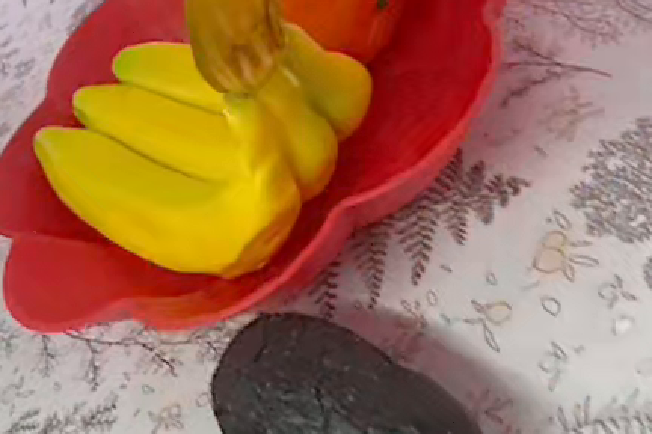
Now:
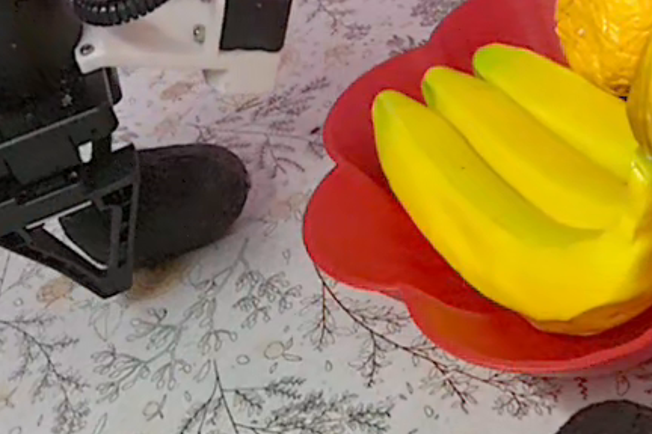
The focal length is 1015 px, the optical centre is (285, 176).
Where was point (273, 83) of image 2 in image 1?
out of view
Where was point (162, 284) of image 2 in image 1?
out of view
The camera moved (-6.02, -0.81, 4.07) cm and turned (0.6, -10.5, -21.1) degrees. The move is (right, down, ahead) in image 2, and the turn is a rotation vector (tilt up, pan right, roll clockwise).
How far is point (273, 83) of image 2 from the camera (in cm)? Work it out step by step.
In image 1: out of view, so can't triangulate
Estimated depth ≈ 60.9 cm
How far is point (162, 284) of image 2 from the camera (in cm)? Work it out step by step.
In image 1: out of view, so can't triangulate
Estimated depth ≈ 48.2 cm
